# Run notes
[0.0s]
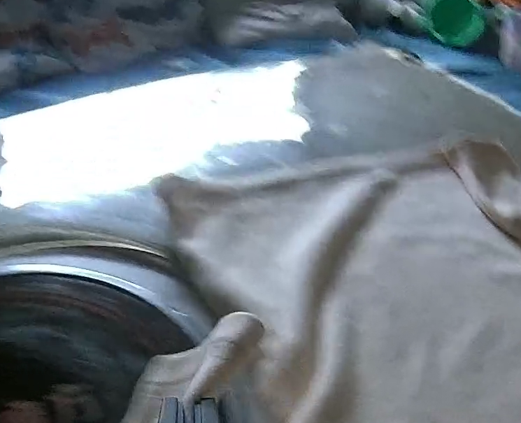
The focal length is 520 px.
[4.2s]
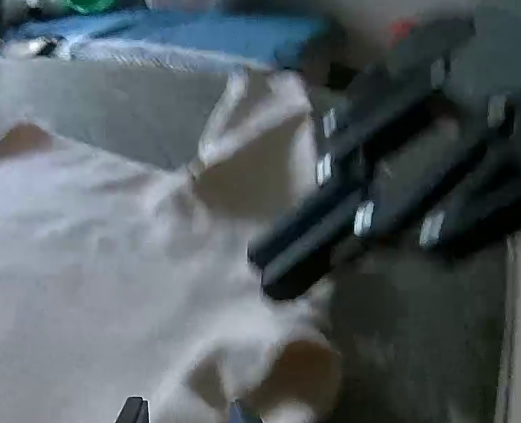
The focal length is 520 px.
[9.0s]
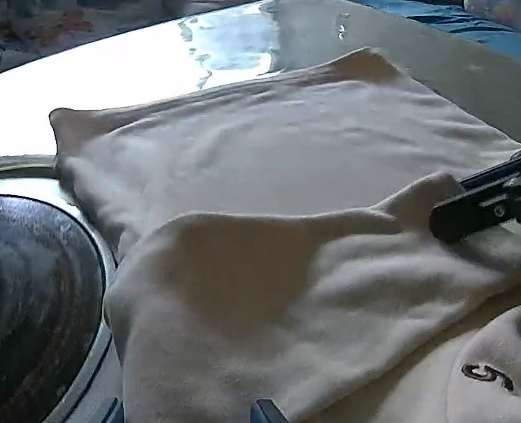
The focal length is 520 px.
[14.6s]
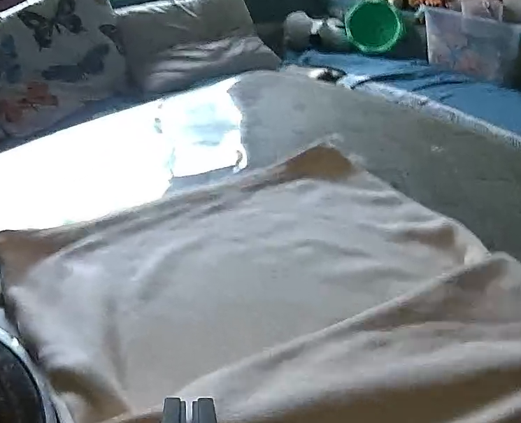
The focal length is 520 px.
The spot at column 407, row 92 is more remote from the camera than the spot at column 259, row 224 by 1313 millimetres.
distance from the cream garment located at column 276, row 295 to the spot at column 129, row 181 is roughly 205 millimetres
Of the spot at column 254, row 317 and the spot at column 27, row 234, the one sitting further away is the spot at column 27, row 234.
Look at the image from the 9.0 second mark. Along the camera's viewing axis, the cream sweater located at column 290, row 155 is 318 millimetres out.
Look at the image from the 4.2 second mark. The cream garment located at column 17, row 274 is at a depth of 273 millimetres.
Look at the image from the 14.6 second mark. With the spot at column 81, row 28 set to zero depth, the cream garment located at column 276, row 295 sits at -1421 millimetres.
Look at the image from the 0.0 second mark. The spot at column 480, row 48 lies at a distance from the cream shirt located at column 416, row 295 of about 2038 millimetres.
